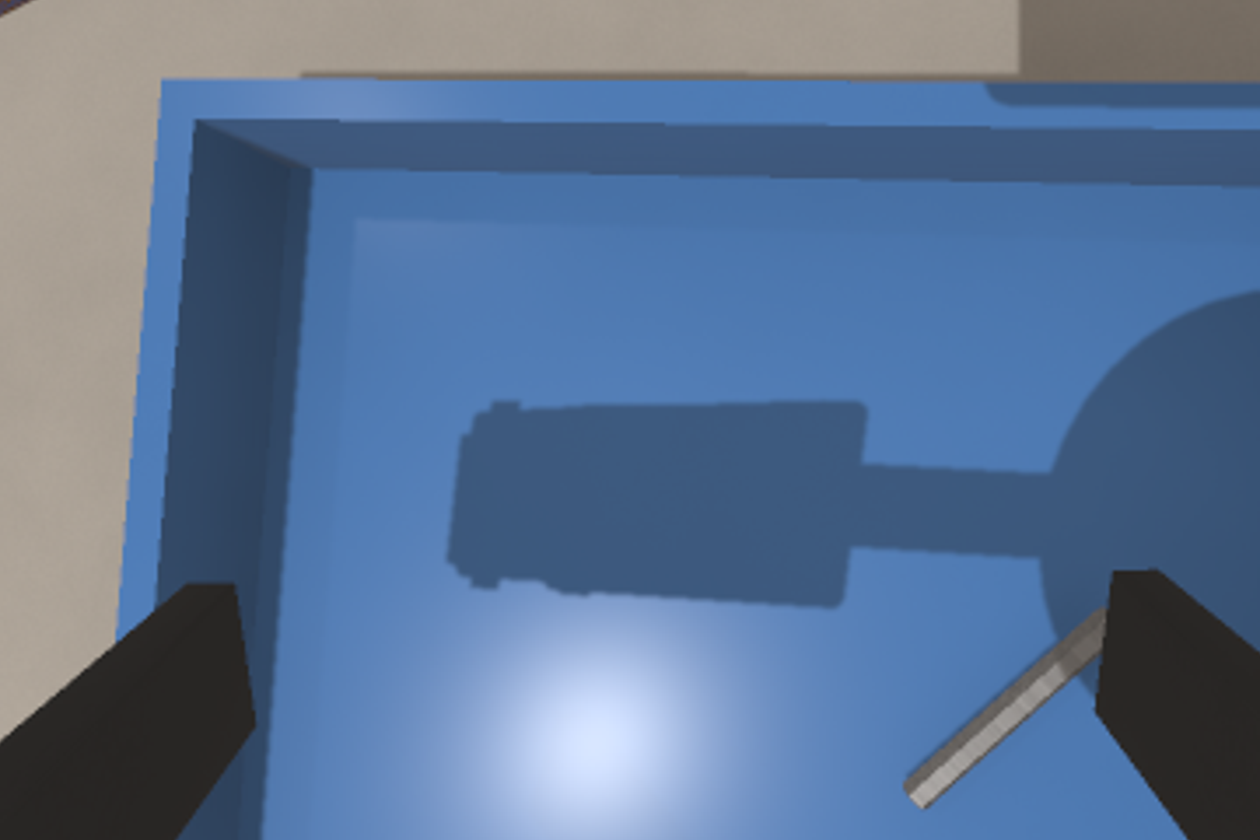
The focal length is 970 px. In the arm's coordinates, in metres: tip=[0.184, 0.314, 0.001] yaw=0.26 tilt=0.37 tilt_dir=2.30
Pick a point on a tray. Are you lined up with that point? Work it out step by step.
Tray: pixel (792, 554)
Going straight down, the gripper lands at: (719, 602)
Error right in the picture ≈ 0.012 m
Error up in the picture ≈ 0.008 m
Picture right, in the arm's axes = (cos(yaw), sin(yaw)) = (cos(0.26), sin(0.26)) = (0.966, 0.257)
Picture up, in the arm's axes = (-sin(yaw), cos(yaw)) = (-0.257, 0.966)
Move = error right × picture right + error up × picture up = 0.012 × (0.966, 0.257) + 0.008 × (-0.257, 0.966) = (0.010, 0.011) m
Target = tip + move = (0.184, 0.314) + (0.010, 0.011) = (0.194, 0.325) m
Distance to move = √(0.010² + 0.011²) = 0.015 m
Lined up (within 0.02 m)? 0.015 < 0.02, so yes
